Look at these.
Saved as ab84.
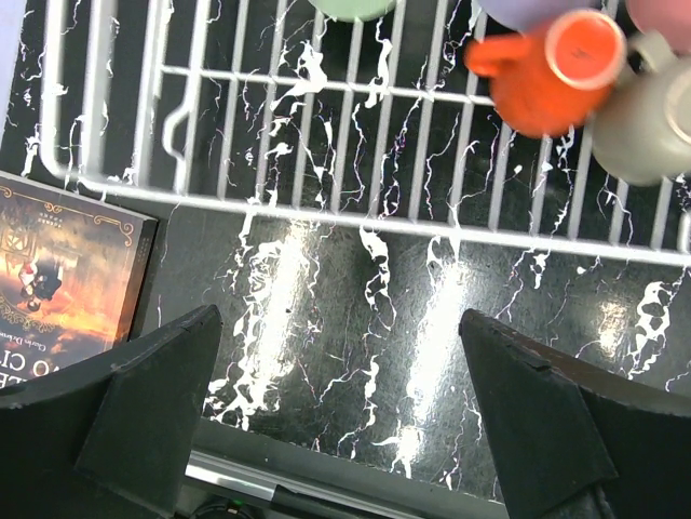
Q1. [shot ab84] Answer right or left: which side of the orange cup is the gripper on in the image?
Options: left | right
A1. left

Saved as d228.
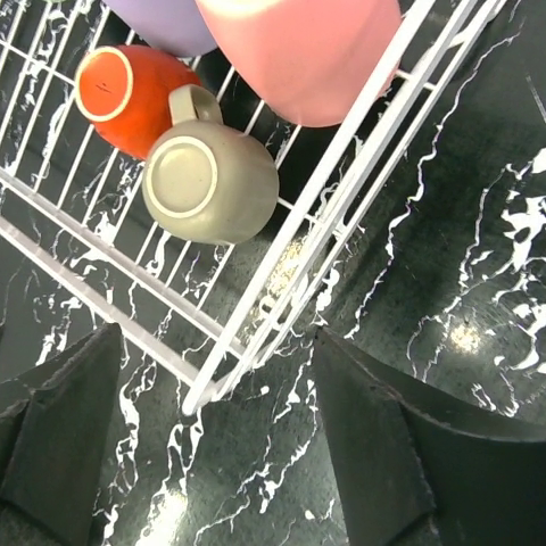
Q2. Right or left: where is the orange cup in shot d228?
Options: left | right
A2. left

